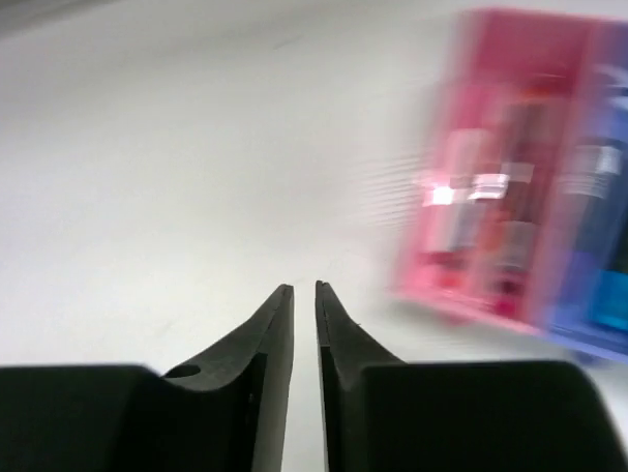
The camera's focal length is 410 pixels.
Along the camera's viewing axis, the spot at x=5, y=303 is 37.8 centimeters out.
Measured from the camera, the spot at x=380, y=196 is 29.7 centimeters away.
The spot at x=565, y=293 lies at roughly 25.6 centimeters from the camera.
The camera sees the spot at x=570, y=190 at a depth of 26.0 centimeters.
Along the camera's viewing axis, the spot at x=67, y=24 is 39.1 centimeters out.
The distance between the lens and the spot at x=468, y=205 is 27.8 centimeters.
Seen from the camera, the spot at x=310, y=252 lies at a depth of 30.7 centimeters.
